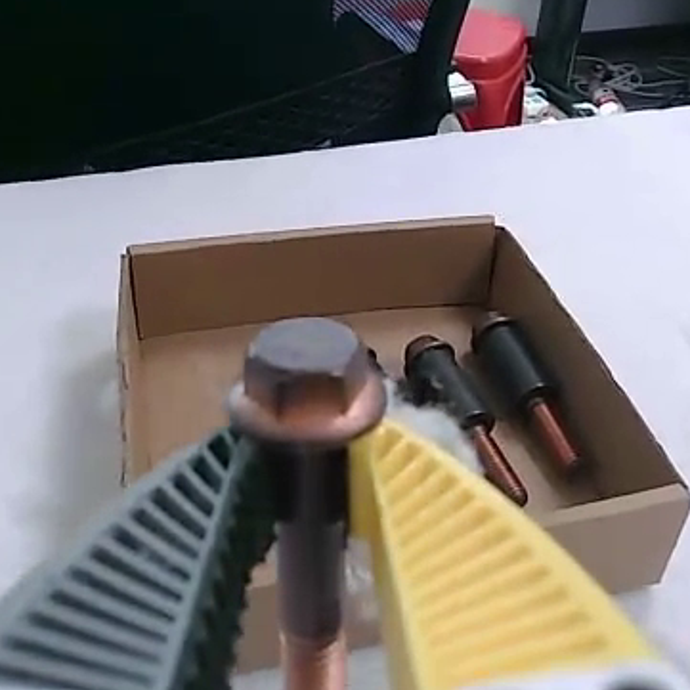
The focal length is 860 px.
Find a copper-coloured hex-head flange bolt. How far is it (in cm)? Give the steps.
Location: (509, 362)
Edges: (484, 318), (572, 475)
Size in pixels = √((572 - 484)² + (475 - 318)²) = 180 px
Real size ≈ 7.1 cm
Depth = focal length · real size / size in pixels = 860 · 7.1 / 180 = 33.9 cm
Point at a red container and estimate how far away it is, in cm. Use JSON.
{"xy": [492, 46], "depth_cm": 132.3}
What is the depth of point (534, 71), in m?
1.935
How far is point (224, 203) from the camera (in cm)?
45.0
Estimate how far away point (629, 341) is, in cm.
36.3
